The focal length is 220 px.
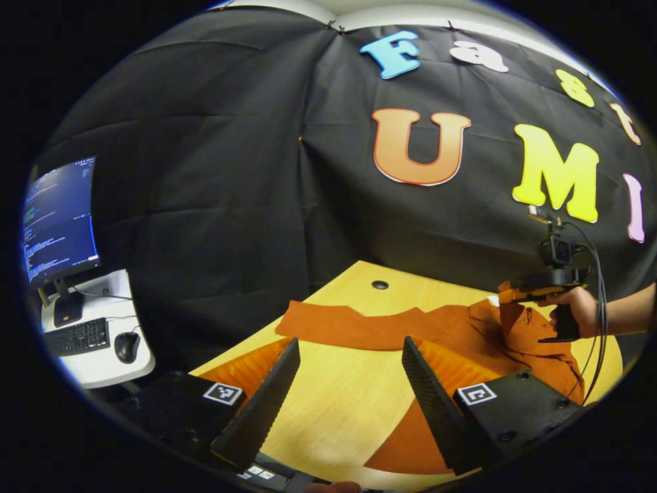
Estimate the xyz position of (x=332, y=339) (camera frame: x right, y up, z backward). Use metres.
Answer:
(0.003, -0.206, -0.395)

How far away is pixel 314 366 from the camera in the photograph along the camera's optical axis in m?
0.299

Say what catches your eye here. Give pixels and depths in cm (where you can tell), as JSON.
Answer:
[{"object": "wooden table", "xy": [331, 397], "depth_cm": 23.7}, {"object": "orange button-front garment", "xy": [460, 328], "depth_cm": 41.5}, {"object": "monitor", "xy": [60, 220]}]

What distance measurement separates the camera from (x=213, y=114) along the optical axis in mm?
540

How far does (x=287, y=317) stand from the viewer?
465mm

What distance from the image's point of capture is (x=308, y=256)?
852 mm

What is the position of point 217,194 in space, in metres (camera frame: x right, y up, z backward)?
(-0.374, 0.194, -0.650)

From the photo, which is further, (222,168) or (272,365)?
(222,168)

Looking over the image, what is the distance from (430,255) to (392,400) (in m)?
0.549

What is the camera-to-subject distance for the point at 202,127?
54.2 centimetres

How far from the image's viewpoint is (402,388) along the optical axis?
25.2cm

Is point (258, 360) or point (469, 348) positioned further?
point (469, 348)

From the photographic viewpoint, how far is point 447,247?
619mm

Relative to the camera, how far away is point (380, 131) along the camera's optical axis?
2.041ft

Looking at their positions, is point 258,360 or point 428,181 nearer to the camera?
point 258,360

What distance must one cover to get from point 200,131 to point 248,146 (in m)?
0.193

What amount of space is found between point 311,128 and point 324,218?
1.317 ft

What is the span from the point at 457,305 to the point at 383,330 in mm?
260
